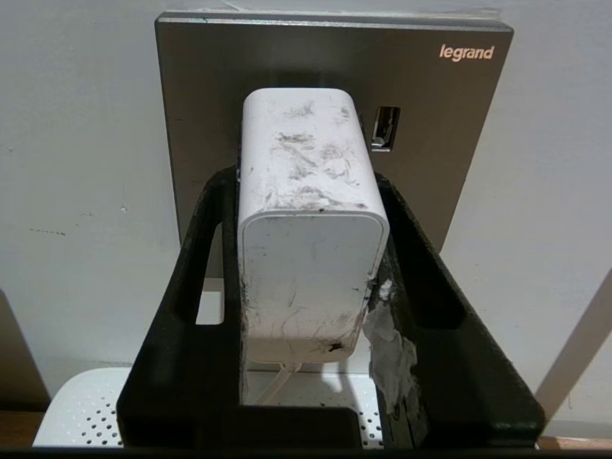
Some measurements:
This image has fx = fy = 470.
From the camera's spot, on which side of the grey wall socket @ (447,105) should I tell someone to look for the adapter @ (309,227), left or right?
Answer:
left
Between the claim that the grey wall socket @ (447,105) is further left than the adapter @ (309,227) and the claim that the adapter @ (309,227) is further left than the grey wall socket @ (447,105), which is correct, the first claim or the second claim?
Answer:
the second claim
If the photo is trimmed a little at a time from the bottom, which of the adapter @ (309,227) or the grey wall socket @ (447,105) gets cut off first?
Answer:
the adapter
